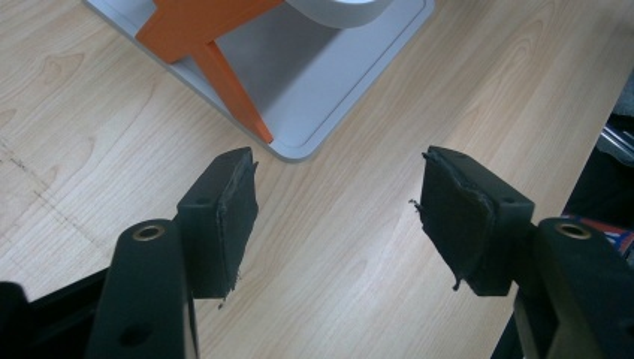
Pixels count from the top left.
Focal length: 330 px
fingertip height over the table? 0.160 meters
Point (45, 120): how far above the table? 0.000 meters
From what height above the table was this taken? 0.260 meters
